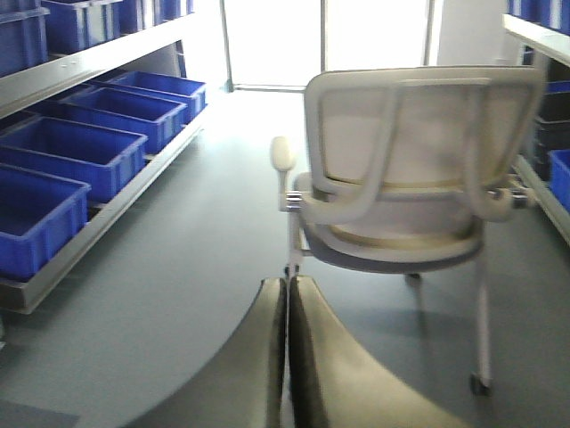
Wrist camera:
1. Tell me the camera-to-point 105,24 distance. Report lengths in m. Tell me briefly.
That's 1.7 metres.
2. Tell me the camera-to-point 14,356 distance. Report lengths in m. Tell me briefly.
That's 1.3 metres.
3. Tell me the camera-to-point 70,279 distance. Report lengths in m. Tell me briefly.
That's 1.7 metres.
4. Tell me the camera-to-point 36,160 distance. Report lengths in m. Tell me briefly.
That's 1.6 metres.
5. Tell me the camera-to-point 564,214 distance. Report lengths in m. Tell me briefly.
That's 1.5 metres.
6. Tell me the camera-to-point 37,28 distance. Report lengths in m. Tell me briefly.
That's 1.3 metres.
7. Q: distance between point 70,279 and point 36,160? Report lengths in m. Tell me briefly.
My estimate is 0.5 metres.
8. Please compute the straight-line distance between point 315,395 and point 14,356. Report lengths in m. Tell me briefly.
Estimated: 1.6 metres.
